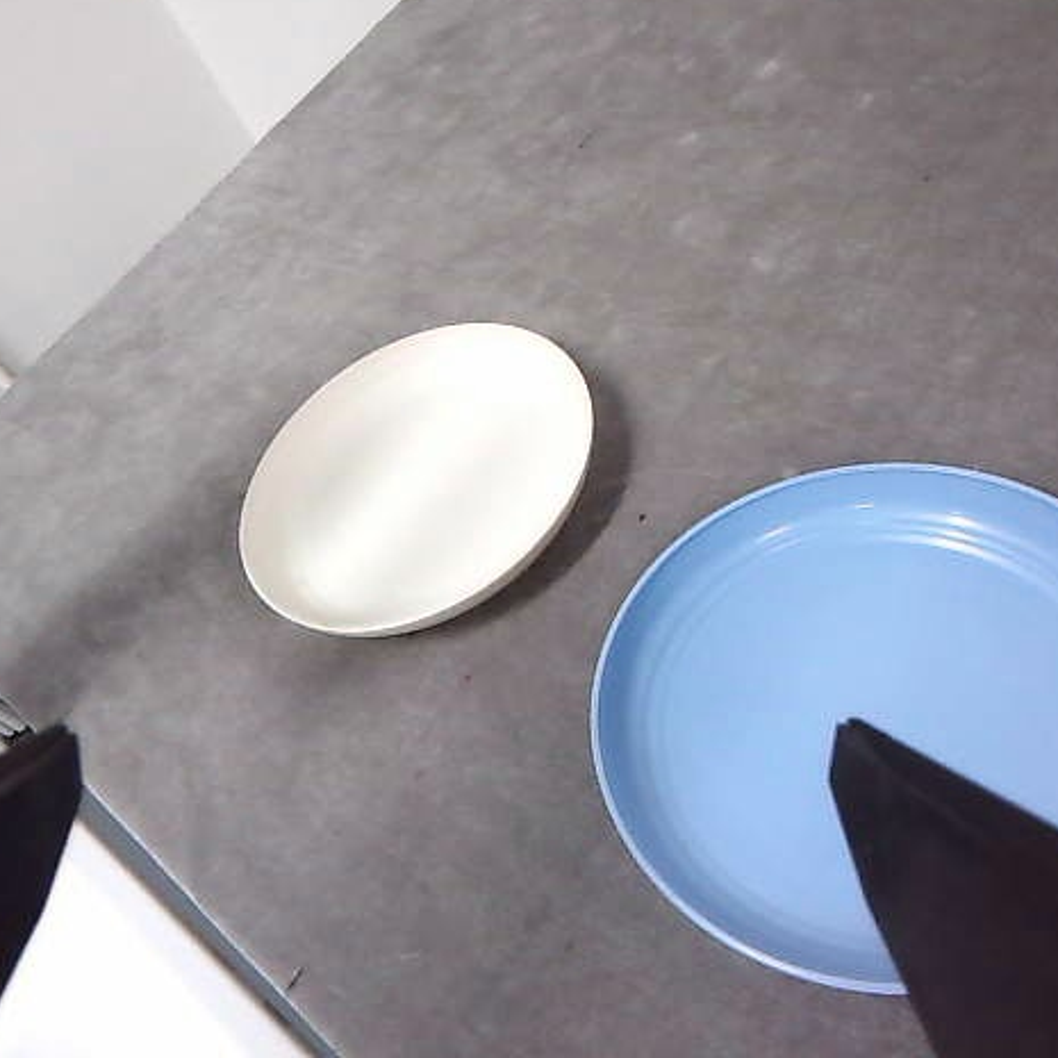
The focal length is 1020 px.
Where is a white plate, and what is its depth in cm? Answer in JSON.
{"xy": [417, 474], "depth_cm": 55.0}
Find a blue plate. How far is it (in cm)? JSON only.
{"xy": [893, 708], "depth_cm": 37.1}
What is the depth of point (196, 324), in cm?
73.9
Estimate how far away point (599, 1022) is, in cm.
35.7
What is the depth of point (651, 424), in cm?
50.4
